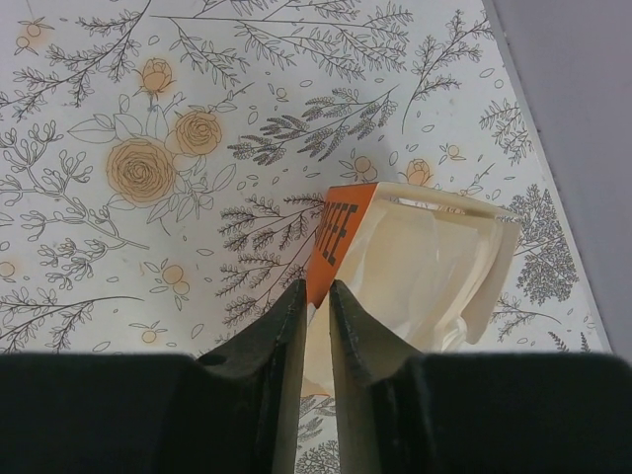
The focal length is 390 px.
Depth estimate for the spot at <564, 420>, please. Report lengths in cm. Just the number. 3.0
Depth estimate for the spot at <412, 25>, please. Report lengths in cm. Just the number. 24.7
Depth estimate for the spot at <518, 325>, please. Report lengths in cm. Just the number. 28.4
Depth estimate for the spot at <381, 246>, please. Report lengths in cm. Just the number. 15.2
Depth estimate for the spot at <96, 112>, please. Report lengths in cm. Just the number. 22.3
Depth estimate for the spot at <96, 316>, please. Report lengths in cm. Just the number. 23.5
